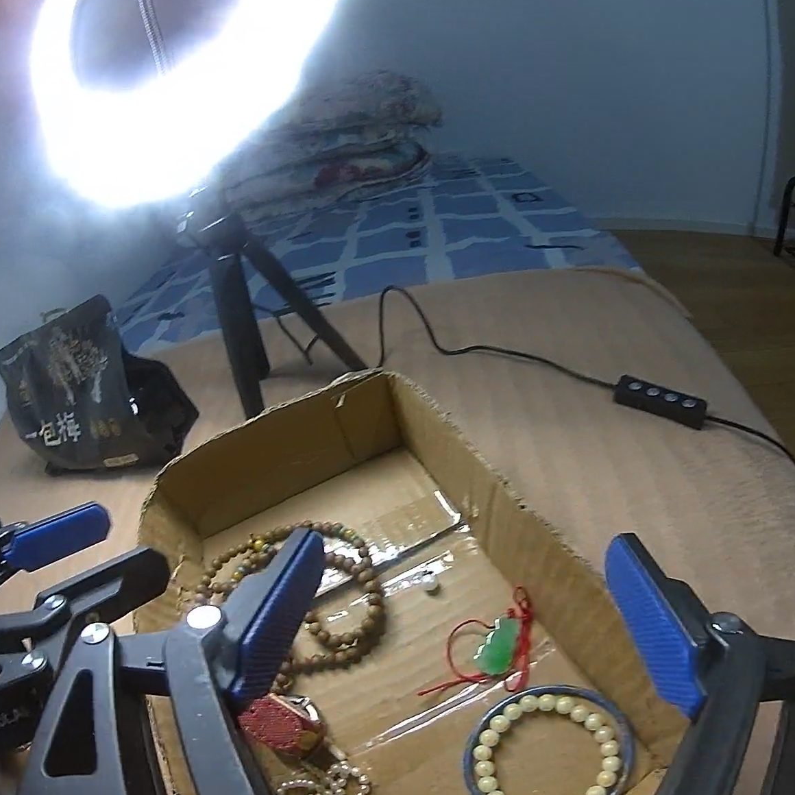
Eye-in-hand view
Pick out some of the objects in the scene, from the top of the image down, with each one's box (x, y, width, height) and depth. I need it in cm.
- black tripod: [199, 213, 168, 205]; 22.4 cm
- green jade pendant: [474, 616, 47, 60]; 16.8 cm

